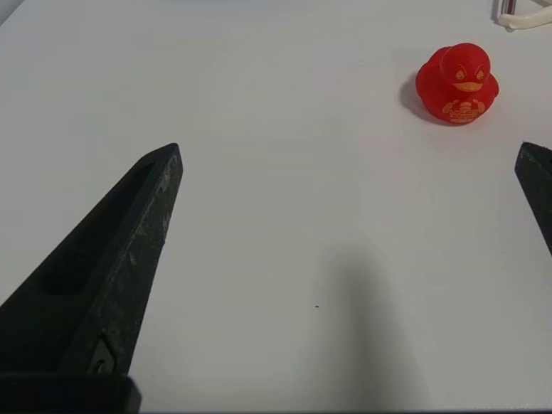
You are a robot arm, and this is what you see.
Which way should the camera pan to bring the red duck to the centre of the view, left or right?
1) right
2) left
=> 1
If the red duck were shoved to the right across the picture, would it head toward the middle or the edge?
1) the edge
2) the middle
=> 1
